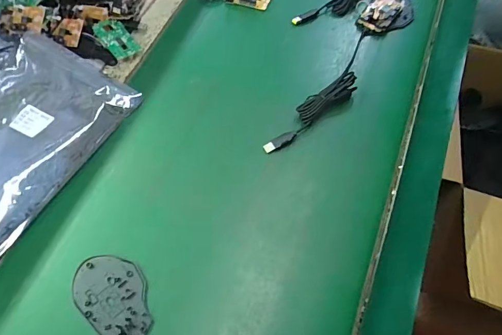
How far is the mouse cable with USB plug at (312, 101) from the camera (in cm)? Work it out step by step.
Edges: (367, 33), (264, 151)
Actual span: about 22.4 cm
Span in pixels = sqrt((367 - 264)^2 + (151 - 33)^2) = 157 px
Focal length: about 380 px
Depth = focal length * actual span / span in pixels = 380 * 22.4 / 157 = 54.2 cm
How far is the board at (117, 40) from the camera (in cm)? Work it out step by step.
Edges: (100, 21), (131, 57)
Actual span: about 7.4 cm
Span in pixels = sqrt((131 - 100)^2 + (57 - 21)^2) = 48 px
Depth = focal length * actual span / span in pixels = 380 * 7.4 / 48 = 58.6 cm
